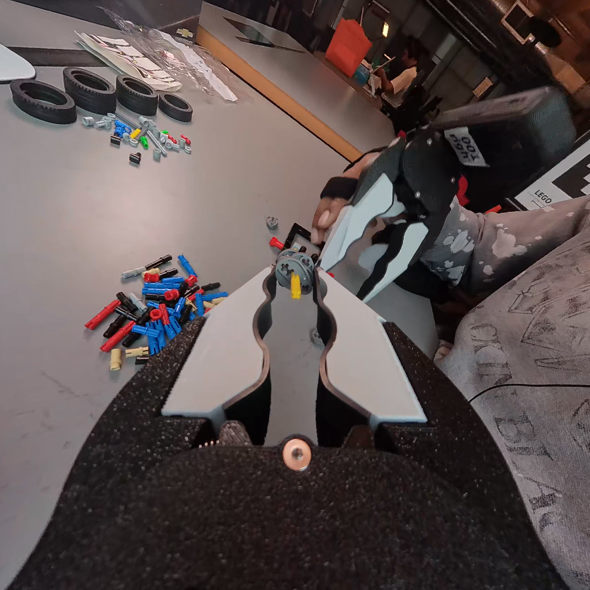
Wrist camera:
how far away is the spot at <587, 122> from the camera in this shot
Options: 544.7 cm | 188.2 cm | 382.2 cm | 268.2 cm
382.2 cm
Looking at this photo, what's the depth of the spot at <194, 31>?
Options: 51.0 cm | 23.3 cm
51.0 cm
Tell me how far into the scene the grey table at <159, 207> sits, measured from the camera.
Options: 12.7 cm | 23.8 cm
23.8 cm
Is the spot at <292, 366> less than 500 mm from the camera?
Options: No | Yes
Yes
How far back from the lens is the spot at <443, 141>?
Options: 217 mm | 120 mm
217 mm
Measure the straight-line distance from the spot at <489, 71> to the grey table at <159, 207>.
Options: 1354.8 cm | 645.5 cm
645.5 cm
